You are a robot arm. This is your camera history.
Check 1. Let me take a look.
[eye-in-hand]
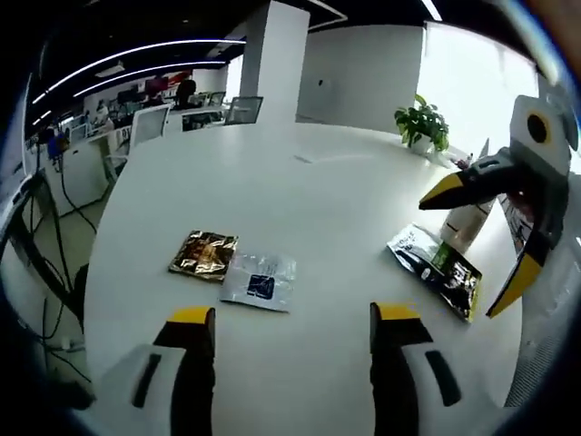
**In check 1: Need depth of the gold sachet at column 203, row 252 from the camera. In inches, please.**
7 inches.

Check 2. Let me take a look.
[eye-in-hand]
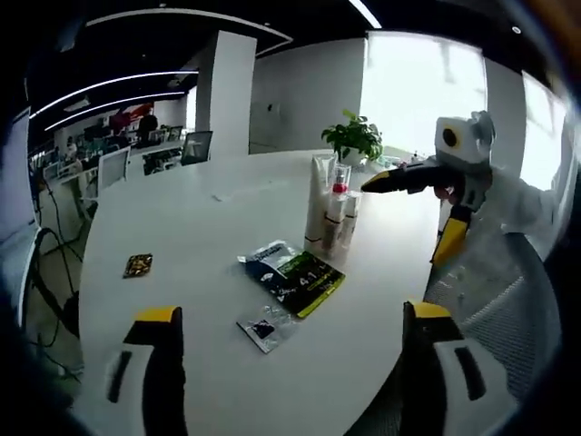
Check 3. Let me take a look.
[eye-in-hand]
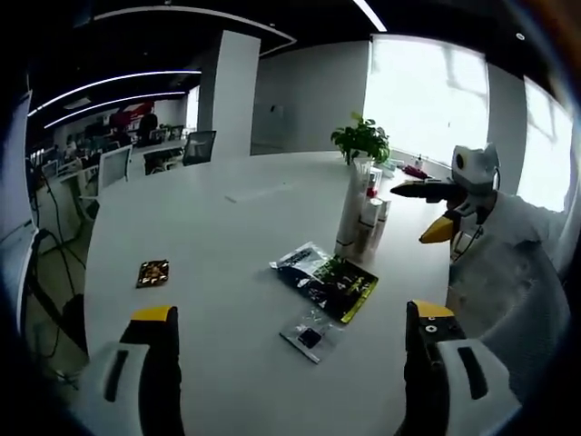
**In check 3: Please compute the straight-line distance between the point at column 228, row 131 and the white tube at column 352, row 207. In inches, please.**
112 inches.

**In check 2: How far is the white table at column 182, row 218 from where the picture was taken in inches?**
17 inches.

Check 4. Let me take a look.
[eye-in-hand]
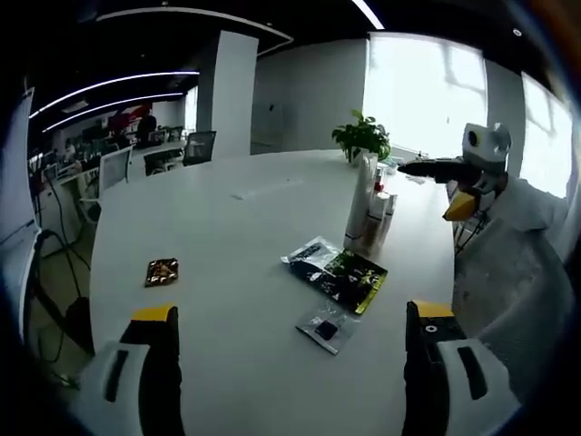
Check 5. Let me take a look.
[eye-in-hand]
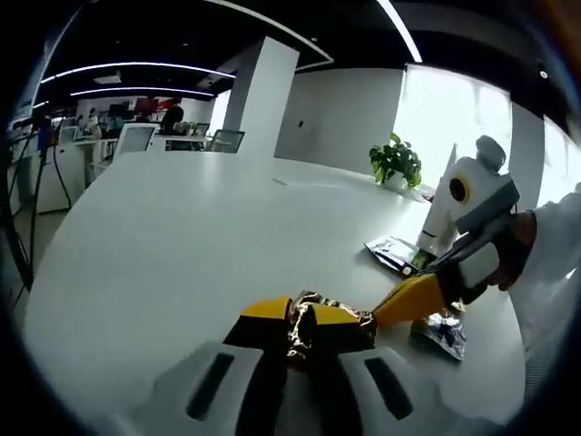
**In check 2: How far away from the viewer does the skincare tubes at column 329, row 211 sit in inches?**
13 inches.

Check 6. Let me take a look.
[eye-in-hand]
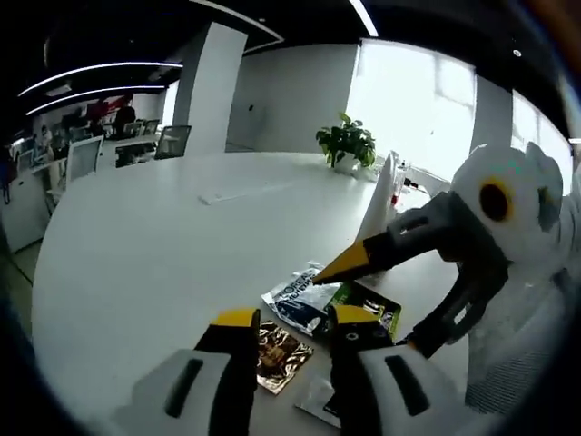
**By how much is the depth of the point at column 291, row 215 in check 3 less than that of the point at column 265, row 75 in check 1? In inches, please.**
64 inches.

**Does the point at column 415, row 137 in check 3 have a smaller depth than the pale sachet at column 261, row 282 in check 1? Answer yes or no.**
No.

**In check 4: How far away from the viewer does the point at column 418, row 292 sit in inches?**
10 inches.

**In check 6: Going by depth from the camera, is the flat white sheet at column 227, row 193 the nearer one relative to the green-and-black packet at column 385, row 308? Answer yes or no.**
No.

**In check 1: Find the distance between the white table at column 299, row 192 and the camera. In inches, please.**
12 inches.

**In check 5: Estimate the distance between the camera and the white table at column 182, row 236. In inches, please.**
6 inches.

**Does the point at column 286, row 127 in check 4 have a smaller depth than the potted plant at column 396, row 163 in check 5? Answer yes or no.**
No.

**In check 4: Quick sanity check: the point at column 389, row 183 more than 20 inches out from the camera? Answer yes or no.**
Yes.

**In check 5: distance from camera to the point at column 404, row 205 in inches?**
26 inches.

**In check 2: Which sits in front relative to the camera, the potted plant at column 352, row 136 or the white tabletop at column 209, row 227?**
The white tabletop.

